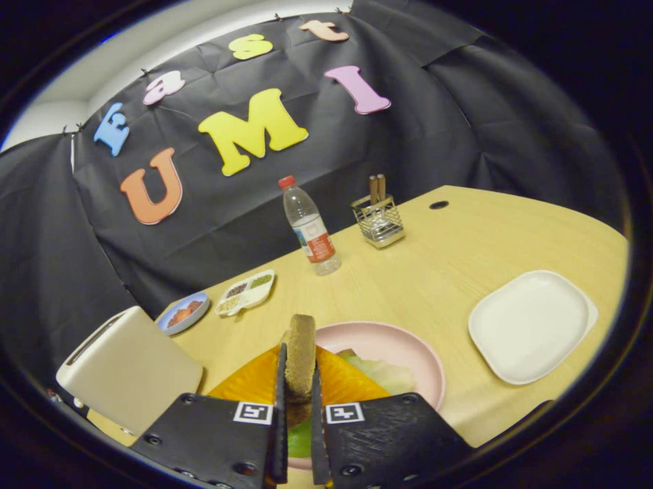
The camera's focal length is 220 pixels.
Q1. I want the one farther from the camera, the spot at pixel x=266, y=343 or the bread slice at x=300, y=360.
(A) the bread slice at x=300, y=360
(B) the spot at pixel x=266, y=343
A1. B

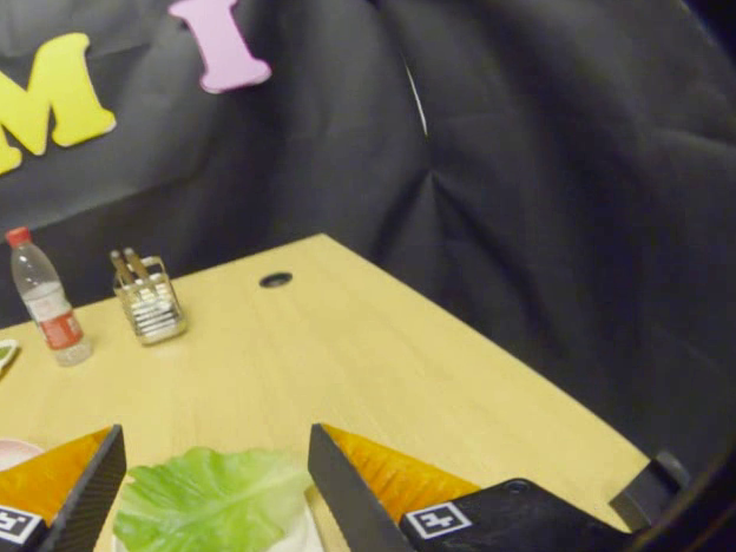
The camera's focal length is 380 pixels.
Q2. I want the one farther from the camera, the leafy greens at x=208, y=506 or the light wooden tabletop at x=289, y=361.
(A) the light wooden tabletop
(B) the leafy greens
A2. A

